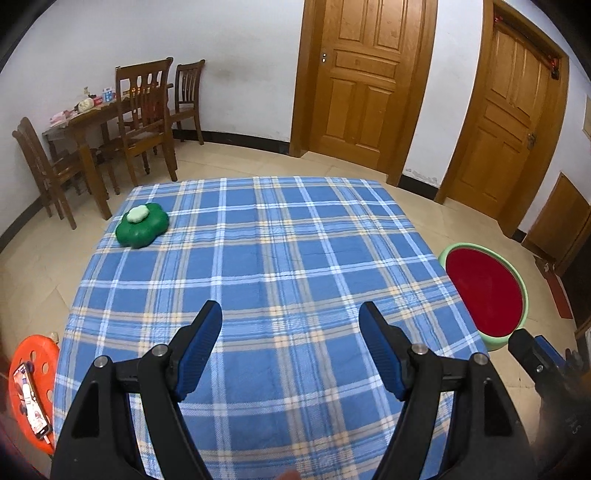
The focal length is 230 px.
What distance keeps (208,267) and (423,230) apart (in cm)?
142.0

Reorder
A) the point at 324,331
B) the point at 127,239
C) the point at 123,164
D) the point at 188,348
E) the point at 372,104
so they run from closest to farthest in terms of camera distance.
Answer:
the point at 188,348 < the point at 324,331 < the point at 127,239 < the point at 372,104 < the point at 123,164

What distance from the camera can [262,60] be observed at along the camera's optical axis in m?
1.401

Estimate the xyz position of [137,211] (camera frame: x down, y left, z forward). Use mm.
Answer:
(-52, 241, 290)

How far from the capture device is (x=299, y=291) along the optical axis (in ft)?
0.861

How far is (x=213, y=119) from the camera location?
6.317ft

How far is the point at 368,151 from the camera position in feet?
5.936

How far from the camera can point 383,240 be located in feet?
1.114

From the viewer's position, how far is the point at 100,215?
1181 millimetres

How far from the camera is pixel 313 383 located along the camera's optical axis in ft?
0.608

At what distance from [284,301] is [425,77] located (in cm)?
174.0

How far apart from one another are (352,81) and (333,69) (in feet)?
0.622

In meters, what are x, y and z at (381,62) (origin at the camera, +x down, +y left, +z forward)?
(-1.434, -0.703, 1.259)

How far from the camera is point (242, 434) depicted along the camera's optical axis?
0.144 meters

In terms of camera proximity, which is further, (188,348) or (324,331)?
(324,331)

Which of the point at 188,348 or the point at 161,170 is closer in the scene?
the point at 188,348

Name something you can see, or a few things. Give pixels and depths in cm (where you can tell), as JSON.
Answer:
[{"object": "phone", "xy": [31, 404]}, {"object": "worktop", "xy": [281, 266], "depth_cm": 28.8}, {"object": "orange stool", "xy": [40, 383]}]

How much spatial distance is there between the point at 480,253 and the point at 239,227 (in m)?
0.516
